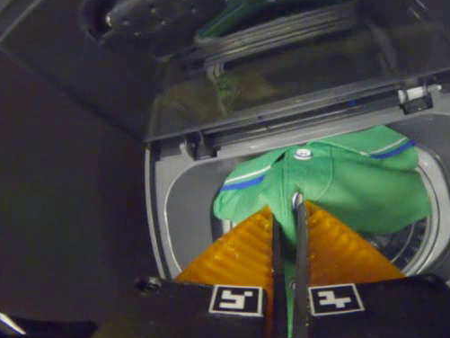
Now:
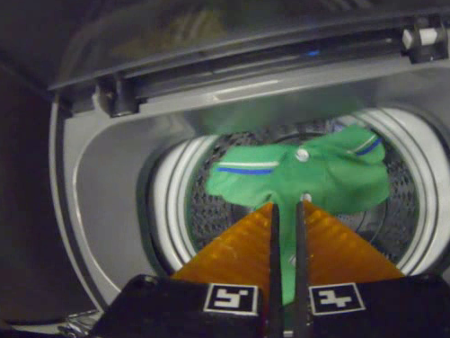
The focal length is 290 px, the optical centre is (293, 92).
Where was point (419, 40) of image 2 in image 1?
[409, 97]
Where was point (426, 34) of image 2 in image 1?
[414, 92]
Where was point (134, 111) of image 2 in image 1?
[212, 155]
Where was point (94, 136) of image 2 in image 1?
[179, 175]
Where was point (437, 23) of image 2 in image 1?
[422, 83]
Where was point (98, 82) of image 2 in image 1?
[185, 137]
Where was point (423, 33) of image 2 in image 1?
[411, 92]
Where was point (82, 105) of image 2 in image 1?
[168, 151]
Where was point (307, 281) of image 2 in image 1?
on the gripper
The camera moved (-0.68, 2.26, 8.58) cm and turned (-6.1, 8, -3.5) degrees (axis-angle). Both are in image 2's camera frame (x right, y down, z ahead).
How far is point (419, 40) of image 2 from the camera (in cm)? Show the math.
In image 1: (409, 97)
Lens distortion: too large to triangulate
Depth ≈ 17.1 cm
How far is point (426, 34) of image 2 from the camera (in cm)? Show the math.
In image 1: (414, 92)
Lens distortion: too large to triangulate
Depth ≈ 16.9 cm
